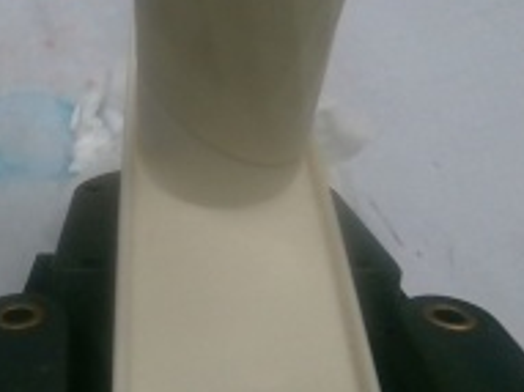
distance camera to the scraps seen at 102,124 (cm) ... 22
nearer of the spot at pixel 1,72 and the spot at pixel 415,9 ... spot at pixel 1,72
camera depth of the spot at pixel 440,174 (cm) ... 25
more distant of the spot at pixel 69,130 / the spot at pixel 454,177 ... spot at pixel 454,177
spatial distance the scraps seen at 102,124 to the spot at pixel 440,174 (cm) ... 13
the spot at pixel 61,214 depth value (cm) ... 20
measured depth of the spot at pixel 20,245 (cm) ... 18
